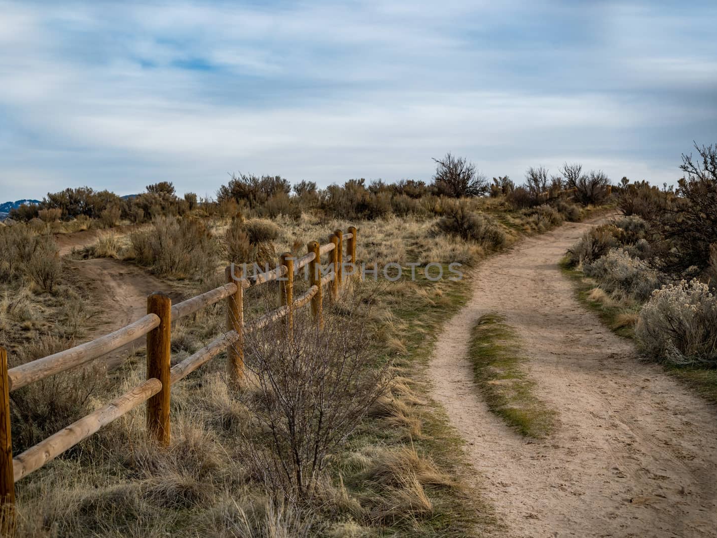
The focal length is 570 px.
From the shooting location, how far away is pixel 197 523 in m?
3.93

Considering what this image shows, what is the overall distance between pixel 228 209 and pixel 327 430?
20.5 metres

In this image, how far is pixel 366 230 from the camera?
2098 centimetres

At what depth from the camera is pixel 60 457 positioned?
487 centimetres

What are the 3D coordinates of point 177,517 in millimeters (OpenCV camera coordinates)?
(-1287, 1771, 4033)

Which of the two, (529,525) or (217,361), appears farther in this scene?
(217,361)

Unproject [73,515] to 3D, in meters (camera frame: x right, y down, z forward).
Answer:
(-1.94, 1.68, 3.84)

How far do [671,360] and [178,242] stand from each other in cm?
1177

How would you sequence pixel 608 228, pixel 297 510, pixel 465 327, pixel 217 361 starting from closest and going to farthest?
1. pixel 297 510
2. pixel 217 361
3. pixel 465 327
4. pixel 608 228

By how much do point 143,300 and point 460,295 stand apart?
23.4 ft

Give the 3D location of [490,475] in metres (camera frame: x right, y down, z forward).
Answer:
(1.11, 1.74, 4.83)

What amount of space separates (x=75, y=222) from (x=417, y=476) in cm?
2276

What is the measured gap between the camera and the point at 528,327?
1039 centimetres

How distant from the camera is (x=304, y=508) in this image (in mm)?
4012

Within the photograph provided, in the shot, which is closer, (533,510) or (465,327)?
(533,510)

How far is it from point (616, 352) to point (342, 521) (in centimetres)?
604

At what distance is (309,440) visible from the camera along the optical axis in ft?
13.9

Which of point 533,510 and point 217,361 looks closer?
point 533,510

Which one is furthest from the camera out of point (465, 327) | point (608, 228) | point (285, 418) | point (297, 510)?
point (608, 228)

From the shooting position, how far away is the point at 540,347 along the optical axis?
356 inches

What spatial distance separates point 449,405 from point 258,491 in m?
3.09

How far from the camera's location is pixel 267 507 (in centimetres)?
353

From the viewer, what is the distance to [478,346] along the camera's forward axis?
366 inches
